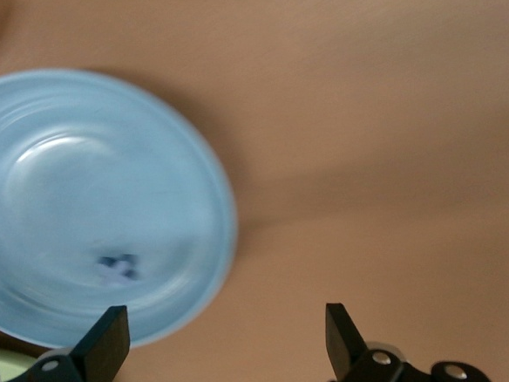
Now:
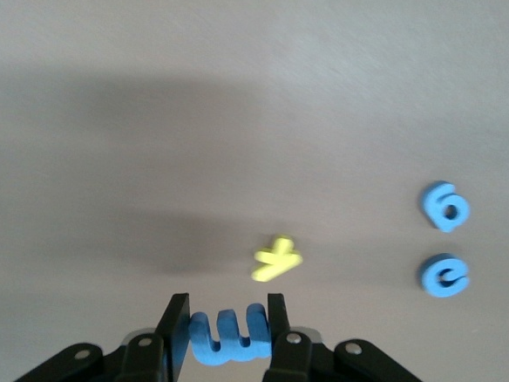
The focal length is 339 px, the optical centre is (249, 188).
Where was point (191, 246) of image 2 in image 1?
[474, 140]
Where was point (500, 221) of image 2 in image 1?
out of view
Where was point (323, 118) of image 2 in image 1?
out of view
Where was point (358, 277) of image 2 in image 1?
out of view
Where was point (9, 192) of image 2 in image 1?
[311, 141]
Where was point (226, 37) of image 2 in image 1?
out of view
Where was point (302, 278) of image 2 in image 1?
out of view
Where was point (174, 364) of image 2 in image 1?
on the gripper
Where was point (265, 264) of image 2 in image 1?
out of view
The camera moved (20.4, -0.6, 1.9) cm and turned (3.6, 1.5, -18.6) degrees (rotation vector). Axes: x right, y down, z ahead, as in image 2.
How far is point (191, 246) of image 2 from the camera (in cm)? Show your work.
In image 1: (474, 140)
Lens distortion: small
Corrected for the turn = (474, 140) rotated by (-3.6, -1.5, 18.6) degrees = (462, 233)
Disparity in x = 462 - 191 = 271 px
Pixels from centre = 462 - 249 = 213 px
Depth = (focal length * move right - pixels from centre * move ahead) / disparity = (339 * 20.4 - 213 * 1.9) / 271 = (6915.6 - 404.7) / 271 = 6510.9 / 271 = 24.0 cm
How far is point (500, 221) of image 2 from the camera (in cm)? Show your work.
In image 1: out of view, so can't triangulate
Depth: about 23.5 cm
